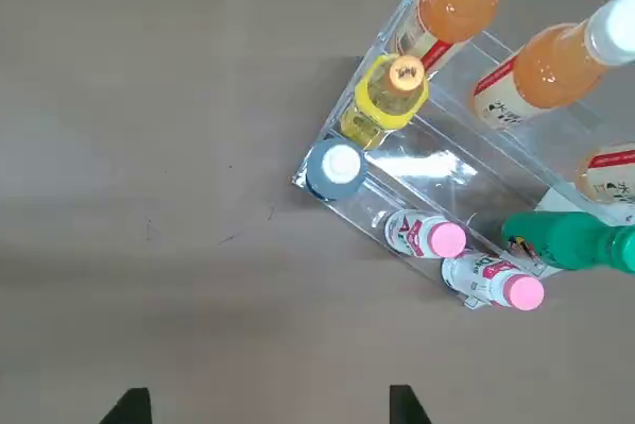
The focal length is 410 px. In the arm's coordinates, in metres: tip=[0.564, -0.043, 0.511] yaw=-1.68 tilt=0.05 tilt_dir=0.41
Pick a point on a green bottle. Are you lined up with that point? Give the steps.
Green bottle: at (569, 240)
Going straight down, the gripper lands at: (299, 255)
Offset right in the picture ≈ 0.286 m
Offset up in the picture ≈ 0.034 m
Picture right, in the arm's axes = (cos(yaw), sin(yaw)) = (cos(-1.68), sin(-1.68)) = (-0.109, -0.994)
Picture up, in the arm's axes = (-sin(yaw), cos(yaw)) = (0.994, -0.109)
Move = offset right × picture right + offset up × picture up = 0.286 × (-0.109, -0.994) + 0.034 × (0.994, -0.109) = (0.003, -0.288) m
Target = tip + move = (0.564, -0.043) + (0.003, -0.288) = (0.567, -0.331) m
Length of the move = √(0.003² + (-0.288)²) = 0.288 m
Lined up (within 0.02 m)? 0.288 ≥ 0.02, so no
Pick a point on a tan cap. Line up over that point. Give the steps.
Tan cap: at (407, 70)
Going straight down, the gripper lands at: (299, 255)
Offset right in the picture ≈ 0.094 m
Offset up in the picture ≈ 0.179 m
Picture right, in the arm's axes = (cos(yaw), sin(yaw)) = (cos(-1.68), sin(-1.68)) = (-0.109, -0.994)
Picture up, in the arm's axes = (-sin(yaw), cos(yaw)) = (0.994, -0.109)
Move = offset right × picture right + offset up × picture up = 0.094 × (-0.109, -0.994) + 0.179 × (0.994, -0.109) = (0.168, -0.113) m
Target = tip + move = (0.564, -0.043) + (0.168, -0.113) = (0.732, -0.156) m
Length of the move = √(0.168² + (-0.113)²) = 0.202 m
Lined up to begin with (within 0.02 m)? 0.202 ≥ 0.02, so no
